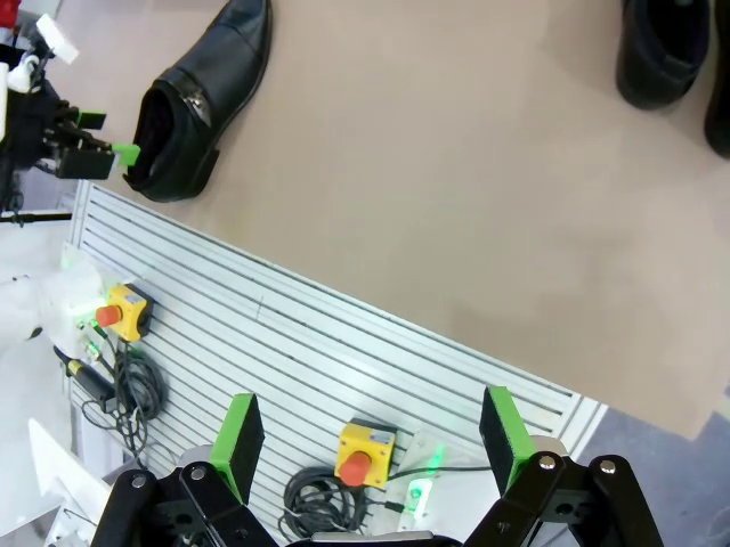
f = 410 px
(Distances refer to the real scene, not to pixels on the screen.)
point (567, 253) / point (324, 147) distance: 267 millimeters
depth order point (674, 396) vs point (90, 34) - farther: point (90, 34)
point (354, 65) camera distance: 394 millimeters
